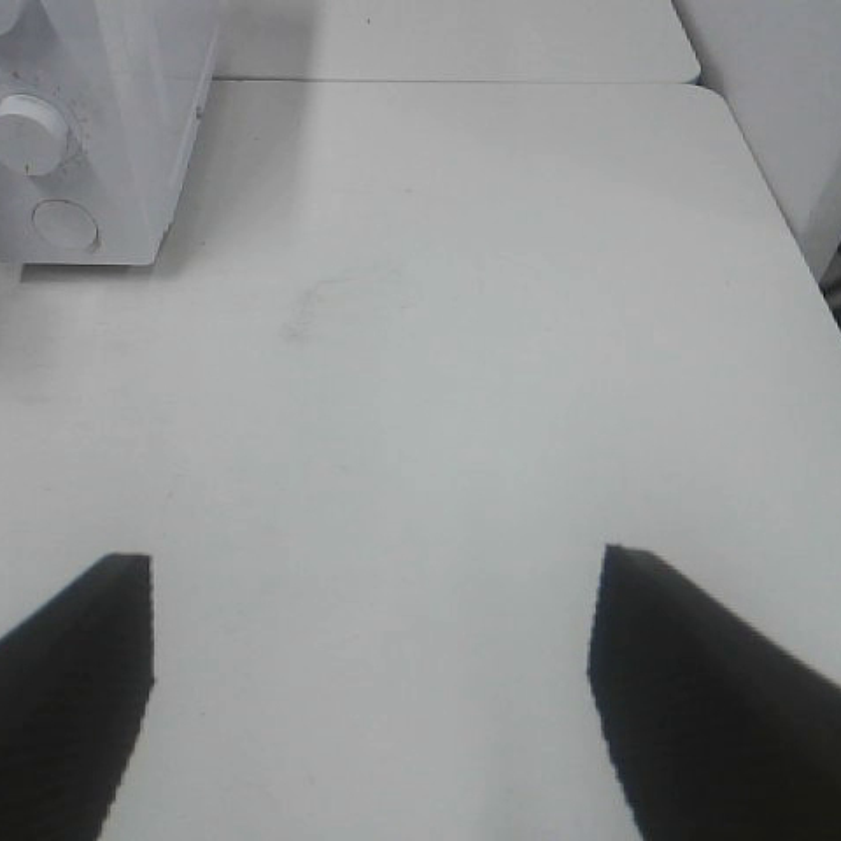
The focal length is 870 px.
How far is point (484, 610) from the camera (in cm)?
39.4
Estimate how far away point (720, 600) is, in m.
0.40
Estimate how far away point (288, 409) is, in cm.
47.3
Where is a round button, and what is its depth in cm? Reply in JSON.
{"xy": [63, 223], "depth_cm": 50.0}
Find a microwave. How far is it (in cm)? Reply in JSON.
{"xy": [35, 121], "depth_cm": 43.8}
